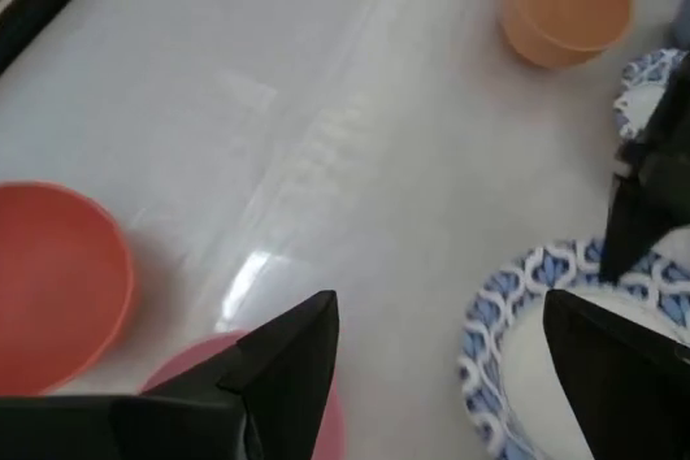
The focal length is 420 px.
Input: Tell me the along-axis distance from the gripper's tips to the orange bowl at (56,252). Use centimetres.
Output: 21.7
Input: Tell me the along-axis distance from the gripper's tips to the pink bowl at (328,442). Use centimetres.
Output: 14.7
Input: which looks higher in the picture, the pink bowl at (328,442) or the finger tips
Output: the finger tips
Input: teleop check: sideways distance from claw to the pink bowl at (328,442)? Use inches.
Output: 2.6 left
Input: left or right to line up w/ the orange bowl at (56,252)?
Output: left
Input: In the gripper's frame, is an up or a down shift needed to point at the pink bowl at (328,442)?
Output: down
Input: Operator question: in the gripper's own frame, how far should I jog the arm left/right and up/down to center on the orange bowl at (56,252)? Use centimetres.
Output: 29.3 left, 7.1 down
